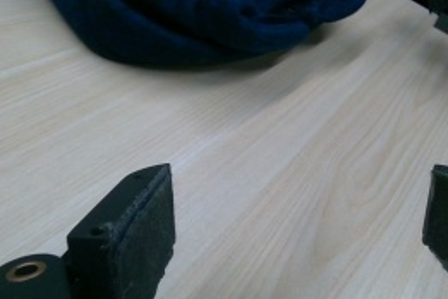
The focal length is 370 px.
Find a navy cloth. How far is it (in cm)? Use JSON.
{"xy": [165, 12], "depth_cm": 18.3}
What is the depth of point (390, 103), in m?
0.243
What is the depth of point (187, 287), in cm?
12.9
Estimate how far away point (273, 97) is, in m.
0.212
